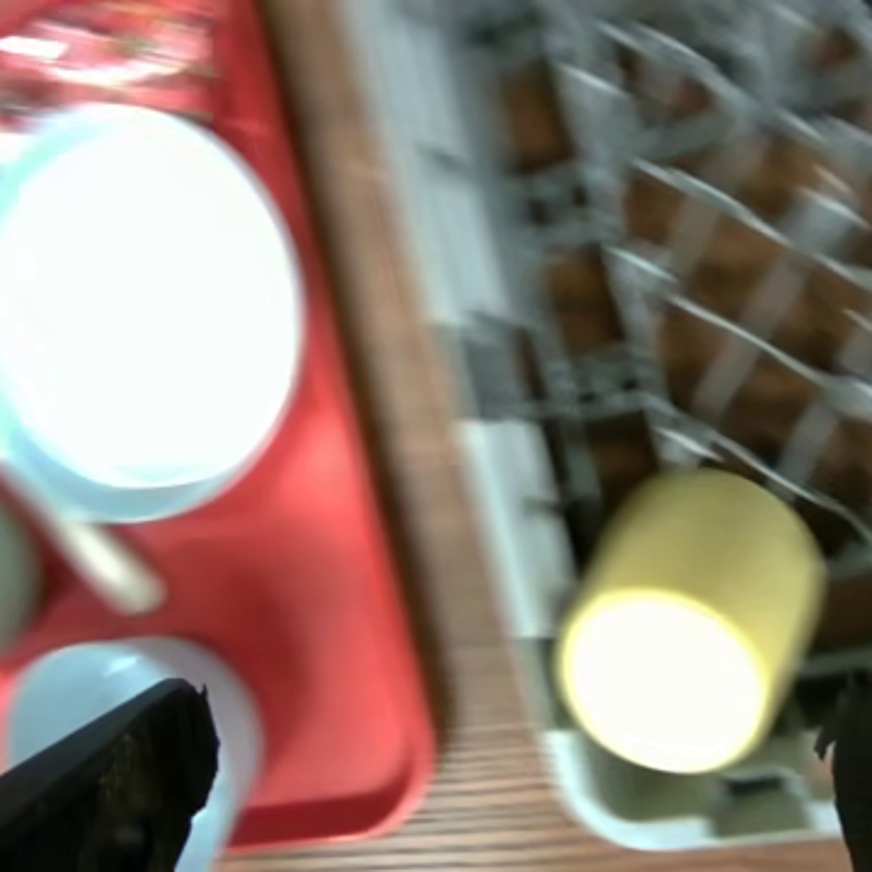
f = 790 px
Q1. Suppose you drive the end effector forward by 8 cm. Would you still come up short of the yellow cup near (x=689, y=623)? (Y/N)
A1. Y.

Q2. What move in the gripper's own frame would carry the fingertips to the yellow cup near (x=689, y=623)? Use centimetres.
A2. The TCP reaches the yellow cup near (x=689, y=623) after a tool-frame translation of 4.6 cm to the right, 6.2 cm down and 9.9 cm forward.

